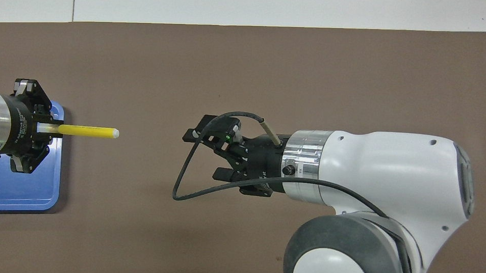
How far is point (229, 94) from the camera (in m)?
0.908
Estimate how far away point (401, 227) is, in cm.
34.1
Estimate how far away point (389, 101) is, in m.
0.904
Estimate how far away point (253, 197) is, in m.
0.866
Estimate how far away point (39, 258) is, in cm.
83.2
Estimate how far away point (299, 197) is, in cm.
41.2
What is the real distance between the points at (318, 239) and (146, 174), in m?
0.645
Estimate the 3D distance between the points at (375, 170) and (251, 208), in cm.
53.8
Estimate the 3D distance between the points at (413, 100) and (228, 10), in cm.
53.9
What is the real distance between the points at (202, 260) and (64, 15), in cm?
73.5
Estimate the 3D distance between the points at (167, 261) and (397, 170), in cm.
64.1
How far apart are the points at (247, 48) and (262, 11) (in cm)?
11.1
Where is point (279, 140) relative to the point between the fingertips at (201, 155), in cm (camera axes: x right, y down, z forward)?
10.1, -1.7, -12.0
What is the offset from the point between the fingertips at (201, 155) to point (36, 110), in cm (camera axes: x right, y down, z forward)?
-23.1, -6.3, -5.5
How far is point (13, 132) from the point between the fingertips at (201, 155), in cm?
25.8
